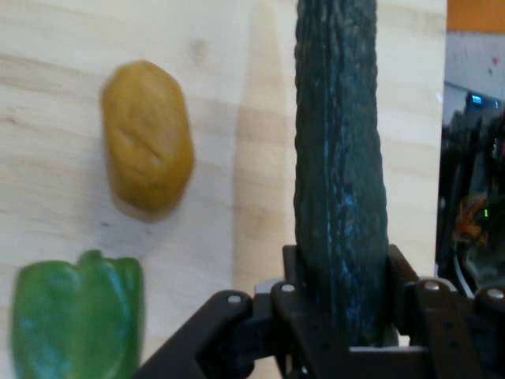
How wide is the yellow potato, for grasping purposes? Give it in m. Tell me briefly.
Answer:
For the yellow potato, the width is 0.050 metres.
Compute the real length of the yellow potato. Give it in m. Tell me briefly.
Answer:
Along its longest axis, the yellow potato measures 0.092 metres.
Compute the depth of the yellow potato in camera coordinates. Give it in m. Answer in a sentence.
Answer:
The camera sees the yellow potato at a depth of 0.278 metres.
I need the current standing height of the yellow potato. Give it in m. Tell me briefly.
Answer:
The yellow potato stands 0.053 metres high.
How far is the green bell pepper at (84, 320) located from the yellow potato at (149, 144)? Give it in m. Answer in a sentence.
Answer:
The segment joining the green bell pepper at (84, 320) and the yellow potato at (149, 144) has a length of 0.102 metres.
